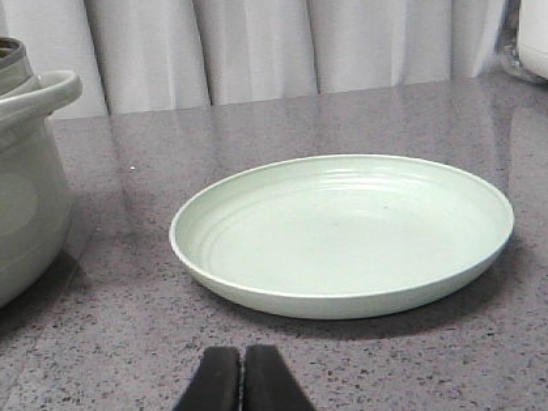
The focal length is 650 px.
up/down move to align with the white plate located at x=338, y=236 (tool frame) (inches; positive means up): -3.0
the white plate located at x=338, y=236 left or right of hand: right
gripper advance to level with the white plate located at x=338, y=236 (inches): 10.9
